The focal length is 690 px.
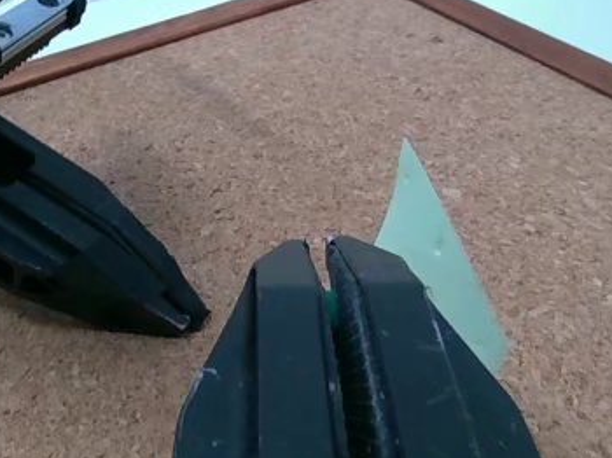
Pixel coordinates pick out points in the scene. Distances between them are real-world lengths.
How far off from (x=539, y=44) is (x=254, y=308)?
0.773ft

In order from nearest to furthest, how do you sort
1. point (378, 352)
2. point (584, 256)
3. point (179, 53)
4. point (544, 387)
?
point (378, 352)
point (544, 387)
point (584, 256)
point (179, 53)

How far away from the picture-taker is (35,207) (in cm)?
15.5

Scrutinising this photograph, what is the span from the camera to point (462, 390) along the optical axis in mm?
67

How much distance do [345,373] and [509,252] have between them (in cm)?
12.6

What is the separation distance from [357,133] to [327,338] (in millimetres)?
168

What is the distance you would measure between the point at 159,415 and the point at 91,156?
4.23 inches

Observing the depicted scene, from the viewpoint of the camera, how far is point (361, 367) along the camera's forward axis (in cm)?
7.1

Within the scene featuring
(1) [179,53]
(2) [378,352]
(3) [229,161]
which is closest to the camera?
(2) [378,352]

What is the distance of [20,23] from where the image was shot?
172mm

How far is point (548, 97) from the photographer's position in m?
0.25

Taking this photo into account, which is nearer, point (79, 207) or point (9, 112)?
point (79, 207)

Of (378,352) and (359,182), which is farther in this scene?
(359,182)

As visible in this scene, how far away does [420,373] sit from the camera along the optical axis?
0.07 m

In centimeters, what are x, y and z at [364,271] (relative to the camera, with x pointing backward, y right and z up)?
(-8.2, 0.7, -0.5)

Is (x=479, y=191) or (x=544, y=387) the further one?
(x=479, y=191)

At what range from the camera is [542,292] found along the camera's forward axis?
0.586 feet

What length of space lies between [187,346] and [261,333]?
0.10 metres

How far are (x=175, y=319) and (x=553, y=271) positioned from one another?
0.10 metres

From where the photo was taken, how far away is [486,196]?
208mm

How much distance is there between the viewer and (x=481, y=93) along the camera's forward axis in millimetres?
252

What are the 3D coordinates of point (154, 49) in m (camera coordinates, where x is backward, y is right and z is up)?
(-0.284, -0.064, 0.076)

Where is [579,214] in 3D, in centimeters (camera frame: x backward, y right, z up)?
(-20.2, 7.8, 0.4)
